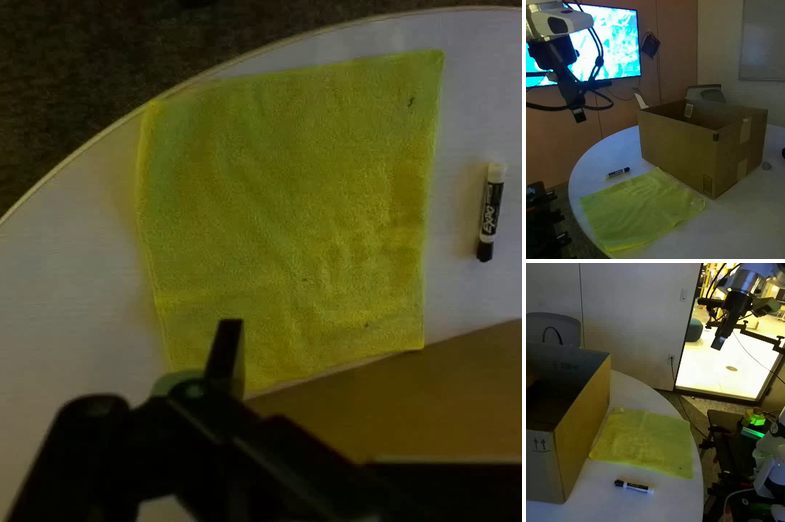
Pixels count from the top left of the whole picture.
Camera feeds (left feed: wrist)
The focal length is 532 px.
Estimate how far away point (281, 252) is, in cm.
56.8
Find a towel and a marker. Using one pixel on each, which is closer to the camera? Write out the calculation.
Towel: pixel (292, 211), depth ~ 54.7 cm
Marker: pixel (491, 211), depth ~ 60.5 cm
Compare the depths: 54.7 < 60.5
Closer: towel
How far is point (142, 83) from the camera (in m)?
1.189
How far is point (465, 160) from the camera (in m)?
0.565
